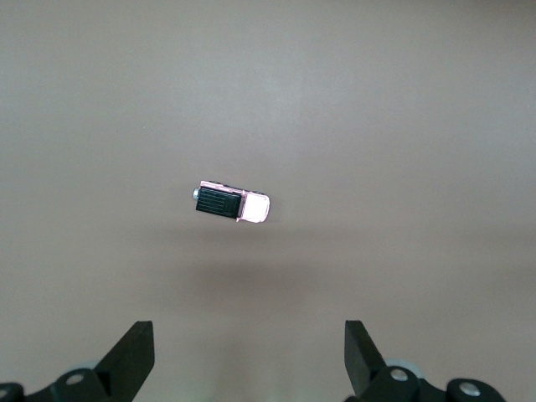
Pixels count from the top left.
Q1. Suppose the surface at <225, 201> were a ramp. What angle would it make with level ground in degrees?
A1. 2

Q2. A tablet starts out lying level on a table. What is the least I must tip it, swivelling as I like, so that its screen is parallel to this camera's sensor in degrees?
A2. 9

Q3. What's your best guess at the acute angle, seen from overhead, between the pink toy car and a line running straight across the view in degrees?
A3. 15

